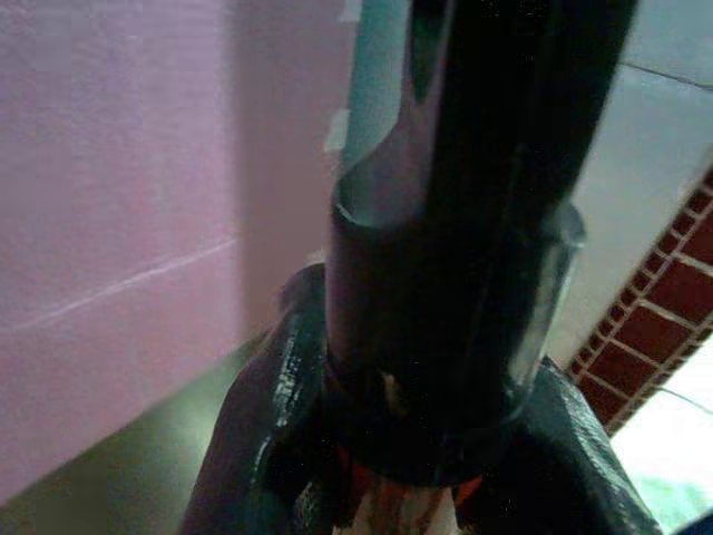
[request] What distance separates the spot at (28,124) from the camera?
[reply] 19.1 cm
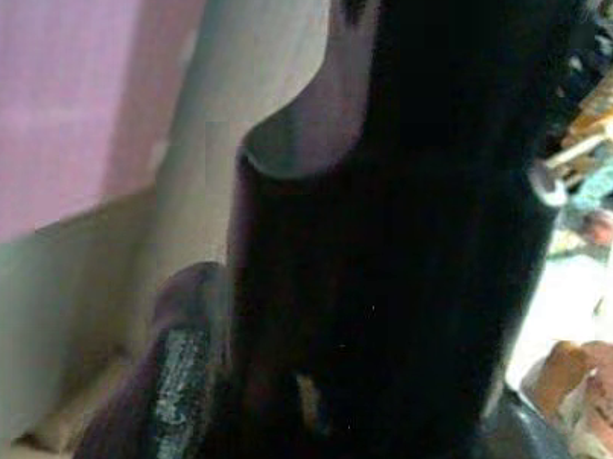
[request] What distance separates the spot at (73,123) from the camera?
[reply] 53.3 cm
